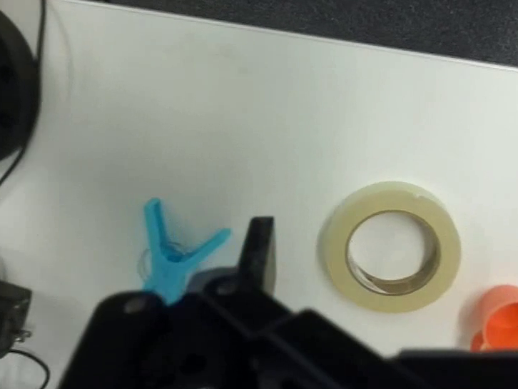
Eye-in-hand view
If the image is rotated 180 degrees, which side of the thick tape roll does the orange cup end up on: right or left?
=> Left
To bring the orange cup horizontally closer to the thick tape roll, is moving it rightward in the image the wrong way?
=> Yes
